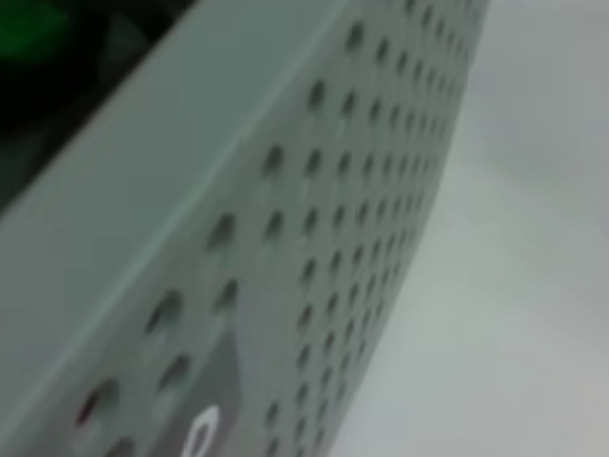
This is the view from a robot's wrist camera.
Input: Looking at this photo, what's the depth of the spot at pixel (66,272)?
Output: The spot at pixel (66,272) sits 66 millimeters from the camera.
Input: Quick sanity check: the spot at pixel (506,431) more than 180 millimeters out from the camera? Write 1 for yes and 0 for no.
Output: 1
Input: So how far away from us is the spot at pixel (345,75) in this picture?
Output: The range from the camera to the spot at pixel (345,75) is 122 millimeters.
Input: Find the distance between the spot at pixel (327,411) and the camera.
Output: The camera sees the spot at pixel (327,411) at a depth of 195 millimeters.
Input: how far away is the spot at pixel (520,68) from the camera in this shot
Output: The spot at pixel (520,68) lies at roughly 304 millimeters from the camera.
